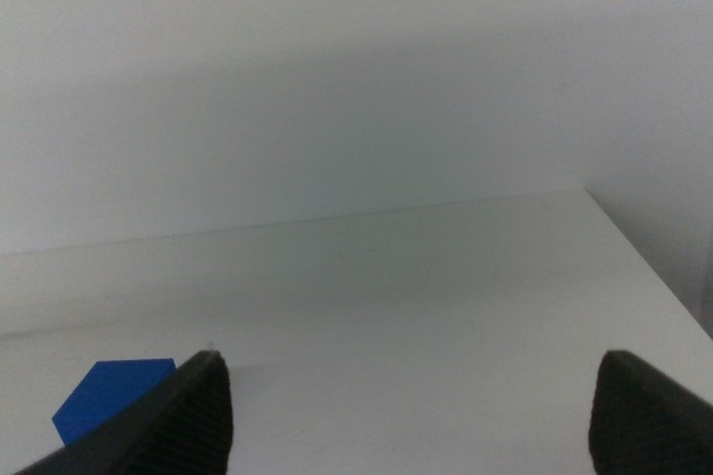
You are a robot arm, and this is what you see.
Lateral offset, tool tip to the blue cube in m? 0.159 left
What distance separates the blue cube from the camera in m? 0.352
